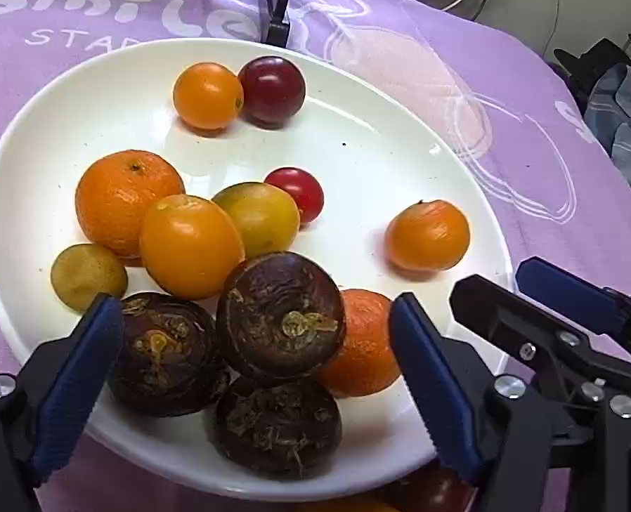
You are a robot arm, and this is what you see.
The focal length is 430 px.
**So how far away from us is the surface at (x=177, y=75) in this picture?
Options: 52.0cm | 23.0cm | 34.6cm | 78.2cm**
23.0cm

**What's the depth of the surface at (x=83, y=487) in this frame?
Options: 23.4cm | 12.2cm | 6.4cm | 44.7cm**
12.2cm

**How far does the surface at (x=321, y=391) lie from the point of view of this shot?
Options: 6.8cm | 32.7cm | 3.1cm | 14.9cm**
14.9cm

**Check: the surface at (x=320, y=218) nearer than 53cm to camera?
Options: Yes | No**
Yes

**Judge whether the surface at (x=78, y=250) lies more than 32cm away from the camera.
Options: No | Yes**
No

